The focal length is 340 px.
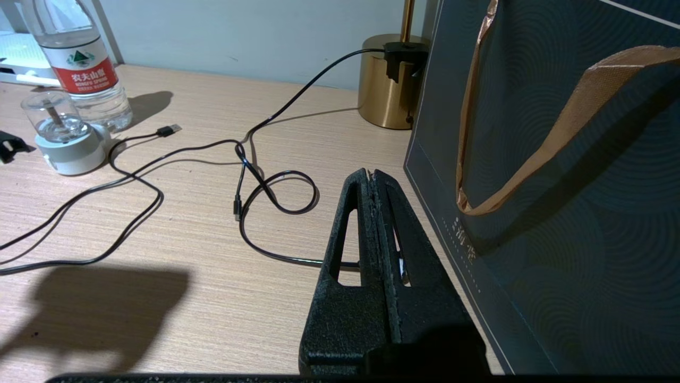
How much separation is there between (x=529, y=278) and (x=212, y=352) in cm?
23.8

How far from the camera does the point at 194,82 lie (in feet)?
1.906

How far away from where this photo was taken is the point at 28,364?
250 mm

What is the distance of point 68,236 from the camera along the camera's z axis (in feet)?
1.105

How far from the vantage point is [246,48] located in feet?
1.882

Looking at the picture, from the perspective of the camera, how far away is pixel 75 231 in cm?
34.2

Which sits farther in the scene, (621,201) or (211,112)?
(211,112)

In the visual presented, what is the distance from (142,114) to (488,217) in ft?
1.622

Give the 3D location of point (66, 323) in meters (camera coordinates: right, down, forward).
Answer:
(-0.223, 0.105, 0.273)

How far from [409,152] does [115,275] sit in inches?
13.09

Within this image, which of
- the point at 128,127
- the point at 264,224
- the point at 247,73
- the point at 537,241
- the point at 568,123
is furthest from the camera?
the point at 247,73

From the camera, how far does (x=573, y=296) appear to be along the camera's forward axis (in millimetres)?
194

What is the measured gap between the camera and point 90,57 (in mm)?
402

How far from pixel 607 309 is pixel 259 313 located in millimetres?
239

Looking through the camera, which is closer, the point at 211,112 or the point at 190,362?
the point at 190,362

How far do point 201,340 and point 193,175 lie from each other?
21.0cm

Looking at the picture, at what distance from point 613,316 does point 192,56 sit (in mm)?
657

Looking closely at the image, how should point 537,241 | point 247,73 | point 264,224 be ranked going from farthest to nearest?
point 247,73 > point 264,224 > point 537,241

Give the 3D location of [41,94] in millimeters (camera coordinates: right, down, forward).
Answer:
(-330, -107, 370)

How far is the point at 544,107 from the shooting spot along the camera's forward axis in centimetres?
20.0

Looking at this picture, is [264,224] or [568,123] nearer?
[568,123]

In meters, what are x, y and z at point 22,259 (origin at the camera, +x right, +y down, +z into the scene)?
(-0.299, 0.062, 0.315)

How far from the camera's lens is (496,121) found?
0.244 meters
